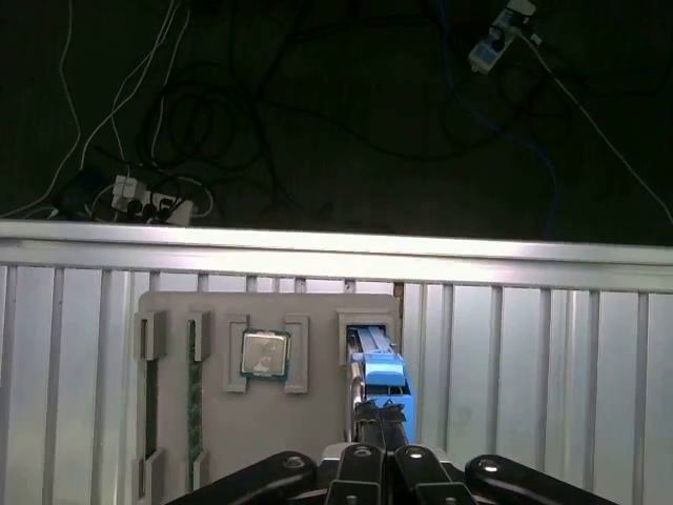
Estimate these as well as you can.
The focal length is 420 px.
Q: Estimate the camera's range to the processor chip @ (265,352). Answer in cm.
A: 31.5 cm
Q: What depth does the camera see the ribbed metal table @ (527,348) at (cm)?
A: 33.4 cm
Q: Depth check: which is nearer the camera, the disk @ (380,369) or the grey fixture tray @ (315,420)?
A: The disk
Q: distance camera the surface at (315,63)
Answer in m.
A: 1.160 m
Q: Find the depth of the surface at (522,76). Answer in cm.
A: 115.8 cm
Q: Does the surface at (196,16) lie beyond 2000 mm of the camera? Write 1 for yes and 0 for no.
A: 0
